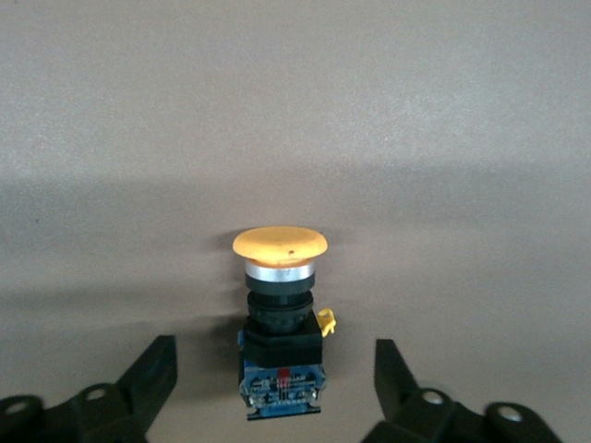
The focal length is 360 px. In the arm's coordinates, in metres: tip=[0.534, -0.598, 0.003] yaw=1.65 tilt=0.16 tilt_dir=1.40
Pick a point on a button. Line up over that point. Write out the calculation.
Button: pixel (281, 314)
Spot straight below the gripper: (275, 360)
Gap right in the picture ≈ 0.001 m
Gap up in the picture ≈ 0.028 m
Picture right, in the arm's axes = (cos(yaw), sin(yaw)) = (cos(1.65), sin(1.65)) = (-0.079, 0.997)
Picture up, in the arm's axes = (-sin(yaw), cos(yaw)) = (-0.997, -0.079)
Move = gap right · picture right + gap up · picture up = 0.001 · (-0.079, 0.997) + 0.028 · (-0.997, -0.079) = (-0.028, -0.001) m
New position = tip + move = (0.534, -0.598) + (-0.028, -0.001) = (0.506, -0.599) m
Distance to move = √((-0.028)² + (-0.001)²) = 0.028 m
Already lined up (within 0.02 m)? 0.028 ≥ 0.02, so no
